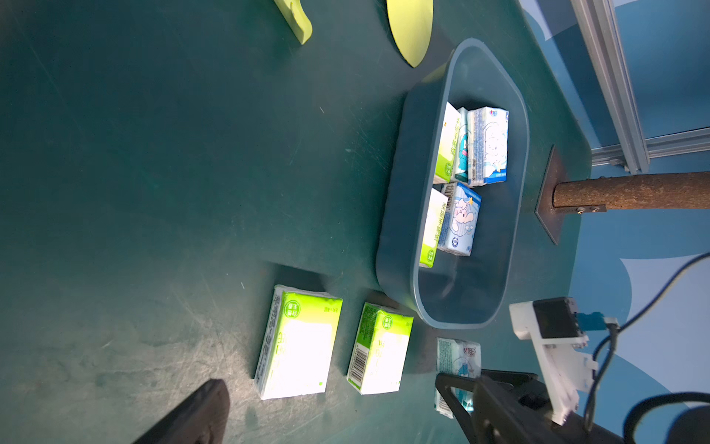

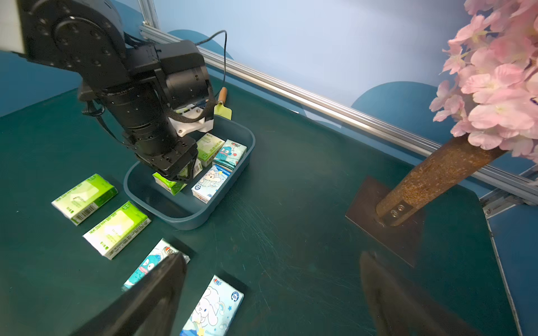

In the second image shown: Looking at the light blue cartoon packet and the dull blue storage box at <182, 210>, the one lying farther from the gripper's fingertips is the dull blue storage box.
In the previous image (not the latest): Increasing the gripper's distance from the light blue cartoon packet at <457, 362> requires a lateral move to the left.
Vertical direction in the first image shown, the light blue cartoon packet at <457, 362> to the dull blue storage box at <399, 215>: up.
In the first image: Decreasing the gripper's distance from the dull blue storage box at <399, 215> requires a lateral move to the right.
